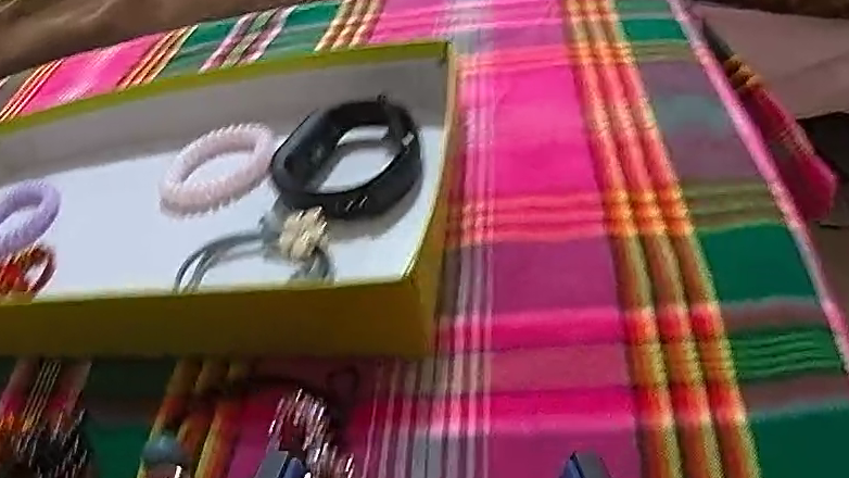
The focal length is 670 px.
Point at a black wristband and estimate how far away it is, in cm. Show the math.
Location: (313, 143)
Endpoints: (270, 172), (421, 151)
Size in pixels = √((421 − 270)² + (172 − 151)²) = 152 px
Physical size ≈ 5.8 cm
Distance from the camera = focal length × physical size ÷ size in pixels = 670 × 5.8 ÷ 152 = 25.6 cm
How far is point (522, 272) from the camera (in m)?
0.213
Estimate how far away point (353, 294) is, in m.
0.178
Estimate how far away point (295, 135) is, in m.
0.258
